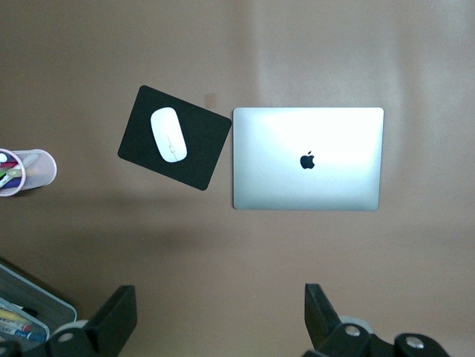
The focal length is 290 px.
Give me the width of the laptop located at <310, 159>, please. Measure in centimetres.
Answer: The laptop located at <310, 159>: about 20.9 centimetres.
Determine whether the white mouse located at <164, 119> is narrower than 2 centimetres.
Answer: No
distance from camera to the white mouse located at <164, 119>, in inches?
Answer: It's roughly 23.1 inches from the lens.
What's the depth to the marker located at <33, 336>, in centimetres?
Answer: Approximately 63.2 centimetres.
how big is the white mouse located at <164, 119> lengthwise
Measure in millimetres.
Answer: About 112 millimetres, I think.
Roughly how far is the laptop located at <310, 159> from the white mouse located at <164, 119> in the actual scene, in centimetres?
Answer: roughly 31.0 centimetres
